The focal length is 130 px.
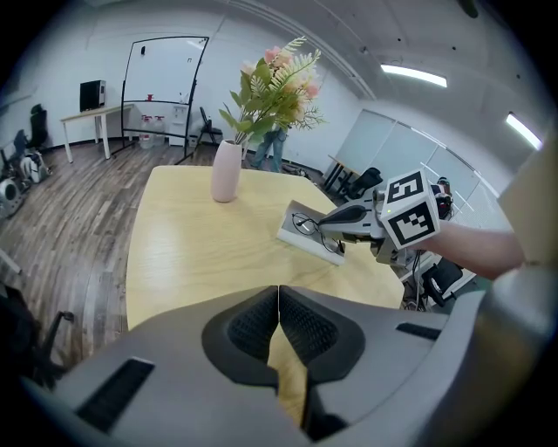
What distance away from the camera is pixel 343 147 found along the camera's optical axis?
3.300 m

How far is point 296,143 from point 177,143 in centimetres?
272.3

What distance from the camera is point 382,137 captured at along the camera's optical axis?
2.400 metres

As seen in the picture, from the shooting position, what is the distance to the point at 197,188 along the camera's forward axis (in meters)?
0.289

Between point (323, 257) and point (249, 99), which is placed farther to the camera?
point (323, 257)

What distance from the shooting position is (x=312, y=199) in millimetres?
475

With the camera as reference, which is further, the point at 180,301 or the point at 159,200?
the point at 159,200

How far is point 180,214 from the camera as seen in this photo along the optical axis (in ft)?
0.726

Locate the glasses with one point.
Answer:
(307, 226)

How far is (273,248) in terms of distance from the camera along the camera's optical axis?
251 mm

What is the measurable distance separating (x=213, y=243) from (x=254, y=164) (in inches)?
97.46

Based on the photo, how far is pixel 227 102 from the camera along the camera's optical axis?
1.949 meters

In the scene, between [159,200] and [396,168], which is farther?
[396,168]

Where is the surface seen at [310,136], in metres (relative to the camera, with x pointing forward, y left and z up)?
(3.088, -0.851, 2.241)

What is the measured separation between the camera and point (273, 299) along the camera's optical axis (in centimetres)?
9.7

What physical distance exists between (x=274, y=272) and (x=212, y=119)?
10.107 feet

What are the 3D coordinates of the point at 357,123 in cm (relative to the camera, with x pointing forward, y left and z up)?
(289.0, -220.3, 275.7)

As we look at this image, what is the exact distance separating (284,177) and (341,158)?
371.9cm
